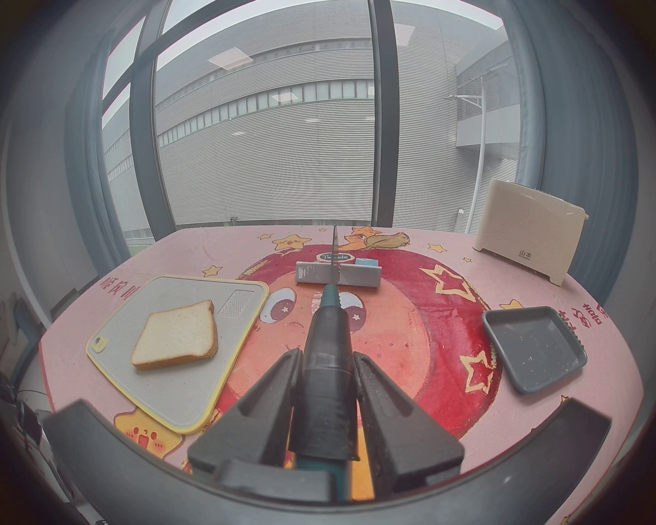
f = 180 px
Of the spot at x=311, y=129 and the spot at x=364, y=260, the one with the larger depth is the spot at x=311, y=129.
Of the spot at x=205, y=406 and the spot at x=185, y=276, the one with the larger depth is the spot at x=185, y=276.
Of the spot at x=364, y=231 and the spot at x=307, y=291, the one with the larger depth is the spot at x=364, y=231.
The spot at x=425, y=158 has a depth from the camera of 61.3 centimetres.
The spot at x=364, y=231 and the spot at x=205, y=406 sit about 40.4 centimetres from each other.
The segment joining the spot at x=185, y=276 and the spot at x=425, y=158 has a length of 87.4 centimetres.
